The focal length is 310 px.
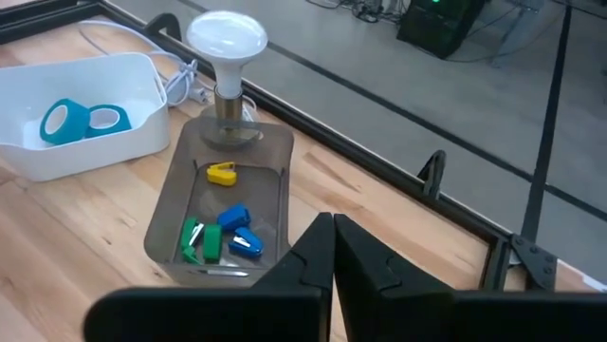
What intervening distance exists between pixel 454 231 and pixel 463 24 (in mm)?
2636

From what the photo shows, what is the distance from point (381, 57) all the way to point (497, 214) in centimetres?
152.9

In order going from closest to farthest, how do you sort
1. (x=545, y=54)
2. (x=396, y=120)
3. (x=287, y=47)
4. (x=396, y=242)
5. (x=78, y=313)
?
(x=78, y=313), (x=396, y=242), (x=396, y=120), (x=287, y=47), (x=545, y=54)

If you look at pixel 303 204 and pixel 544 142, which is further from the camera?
pixel 544 142

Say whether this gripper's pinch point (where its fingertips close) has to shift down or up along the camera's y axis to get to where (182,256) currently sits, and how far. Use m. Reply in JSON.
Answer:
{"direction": "down", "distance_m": 0.080}

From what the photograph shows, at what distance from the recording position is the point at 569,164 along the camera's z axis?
6.524 ft

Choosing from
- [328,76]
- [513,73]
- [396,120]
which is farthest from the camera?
[513,73]

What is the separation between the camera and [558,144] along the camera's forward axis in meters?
2.106

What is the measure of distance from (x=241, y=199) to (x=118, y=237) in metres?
0.152

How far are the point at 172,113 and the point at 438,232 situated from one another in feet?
1.475

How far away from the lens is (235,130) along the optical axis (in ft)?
1.346

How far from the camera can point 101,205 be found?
383 millimetres

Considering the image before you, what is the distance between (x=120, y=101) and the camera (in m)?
0.488

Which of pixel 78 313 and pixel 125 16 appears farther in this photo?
pixel 125 16

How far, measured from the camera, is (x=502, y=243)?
1.386 ft

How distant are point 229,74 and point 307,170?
0.579 ft

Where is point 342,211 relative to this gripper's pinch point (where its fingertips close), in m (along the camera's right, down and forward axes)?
(0.043, 0.036, 0.327)

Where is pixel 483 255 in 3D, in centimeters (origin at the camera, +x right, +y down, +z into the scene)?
(24.9, 11.5, 42.6)

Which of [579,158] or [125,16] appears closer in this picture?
[125,16]

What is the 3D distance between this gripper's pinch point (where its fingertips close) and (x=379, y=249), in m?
0.034

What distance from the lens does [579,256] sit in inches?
60.53

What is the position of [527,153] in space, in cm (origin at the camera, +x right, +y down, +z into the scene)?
(146.5, -12.5, 200.3)

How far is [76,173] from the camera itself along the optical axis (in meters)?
0.400

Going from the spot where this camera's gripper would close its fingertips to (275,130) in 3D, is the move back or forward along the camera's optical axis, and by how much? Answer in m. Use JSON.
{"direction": "forward", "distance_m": 0.293}

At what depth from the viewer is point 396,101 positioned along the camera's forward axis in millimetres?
2171

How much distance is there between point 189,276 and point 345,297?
29.0cm

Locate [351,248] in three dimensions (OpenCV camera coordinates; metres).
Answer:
(0.012, 0.019, 0.078)
